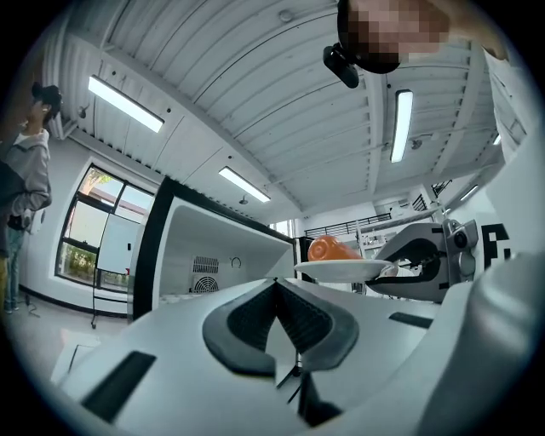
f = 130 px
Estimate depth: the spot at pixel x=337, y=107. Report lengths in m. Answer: 1.21
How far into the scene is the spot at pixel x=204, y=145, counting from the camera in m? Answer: 1.72
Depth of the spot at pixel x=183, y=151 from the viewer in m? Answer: 1.76
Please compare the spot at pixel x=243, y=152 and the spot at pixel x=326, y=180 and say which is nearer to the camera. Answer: spot at pixel x=243, y=152
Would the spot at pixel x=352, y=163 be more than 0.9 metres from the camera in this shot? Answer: yes
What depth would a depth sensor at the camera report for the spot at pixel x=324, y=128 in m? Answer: 1.51
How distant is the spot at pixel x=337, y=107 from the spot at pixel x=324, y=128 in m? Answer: 0.34
